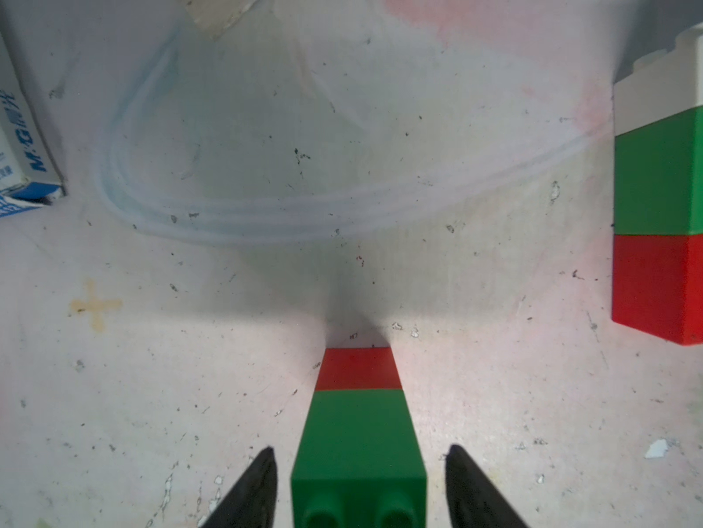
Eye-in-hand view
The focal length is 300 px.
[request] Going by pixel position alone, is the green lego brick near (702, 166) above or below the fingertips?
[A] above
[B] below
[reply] A
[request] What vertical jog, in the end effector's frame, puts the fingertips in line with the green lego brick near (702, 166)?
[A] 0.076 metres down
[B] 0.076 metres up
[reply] B
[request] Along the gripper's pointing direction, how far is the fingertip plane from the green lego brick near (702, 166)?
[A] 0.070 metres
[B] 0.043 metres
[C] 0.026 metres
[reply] B
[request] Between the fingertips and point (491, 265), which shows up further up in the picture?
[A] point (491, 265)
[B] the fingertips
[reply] A
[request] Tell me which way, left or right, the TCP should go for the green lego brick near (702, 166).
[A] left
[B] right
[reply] B
